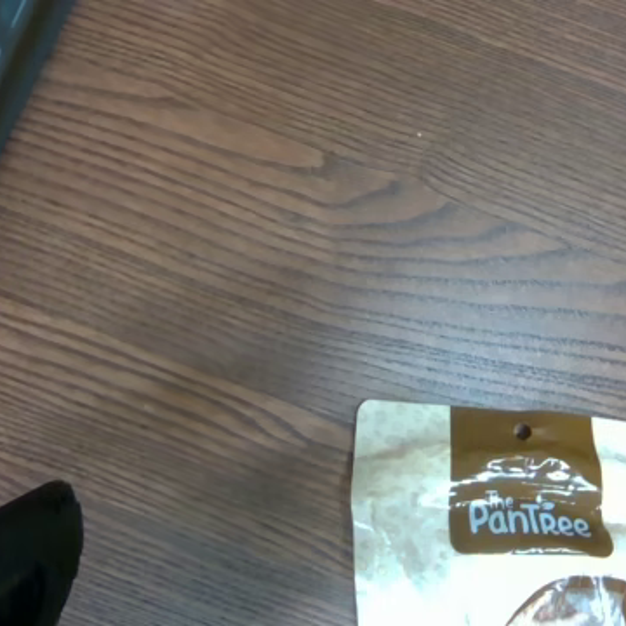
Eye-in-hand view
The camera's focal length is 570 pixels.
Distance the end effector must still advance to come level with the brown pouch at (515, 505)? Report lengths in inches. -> Approx. 4.5 in.
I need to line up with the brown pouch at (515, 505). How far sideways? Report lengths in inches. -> Right 2.6 in.
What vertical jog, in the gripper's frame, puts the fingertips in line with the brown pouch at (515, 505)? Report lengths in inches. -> Down 4.4 in.
